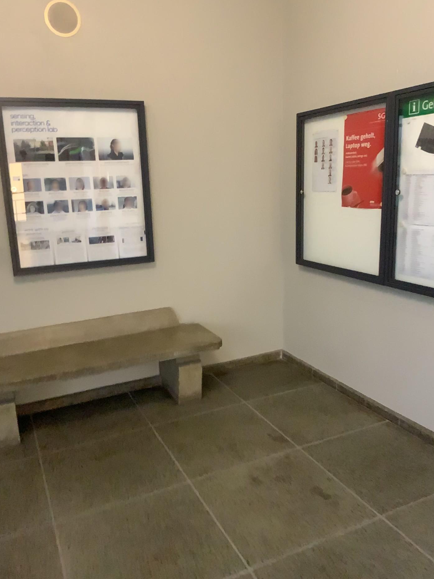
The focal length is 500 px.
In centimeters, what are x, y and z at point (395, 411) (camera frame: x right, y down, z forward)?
(112, 77, 312)

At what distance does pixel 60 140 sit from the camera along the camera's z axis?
10.7 feet

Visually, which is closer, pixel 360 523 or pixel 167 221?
pixel 360 523

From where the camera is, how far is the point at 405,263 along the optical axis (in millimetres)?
2950

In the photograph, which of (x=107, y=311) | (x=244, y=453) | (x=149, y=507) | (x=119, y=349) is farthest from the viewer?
(x=107, y=311)

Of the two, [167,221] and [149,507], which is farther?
[167,221]

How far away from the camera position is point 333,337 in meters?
3.67

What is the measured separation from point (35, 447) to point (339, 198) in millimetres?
2530

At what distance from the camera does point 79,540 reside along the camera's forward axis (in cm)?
224

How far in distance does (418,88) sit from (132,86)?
1862mm

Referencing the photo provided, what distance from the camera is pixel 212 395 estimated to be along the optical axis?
11.9 feet

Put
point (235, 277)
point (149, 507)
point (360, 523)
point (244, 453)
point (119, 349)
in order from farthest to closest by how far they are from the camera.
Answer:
point (235, 277)
point (119, 349)
point (244, 453)
point (149, 507)
point (360, 523)

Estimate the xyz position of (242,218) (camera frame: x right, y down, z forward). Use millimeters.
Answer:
(203, -565, 3966)

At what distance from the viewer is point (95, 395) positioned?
12.0 feet

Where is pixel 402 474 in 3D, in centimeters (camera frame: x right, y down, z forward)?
(96, 96, 259)

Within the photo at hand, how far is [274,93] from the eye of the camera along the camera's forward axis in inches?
152

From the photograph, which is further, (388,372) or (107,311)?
(107,311)

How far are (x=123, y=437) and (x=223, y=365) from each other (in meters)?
1.24

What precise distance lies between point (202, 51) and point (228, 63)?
215 mm

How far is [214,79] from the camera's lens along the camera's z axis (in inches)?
144

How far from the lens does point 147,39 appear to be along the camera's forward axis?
339cm

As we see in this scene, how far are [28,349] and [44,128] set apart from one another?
148 cm

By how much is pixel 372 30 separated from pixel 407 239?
1.26m
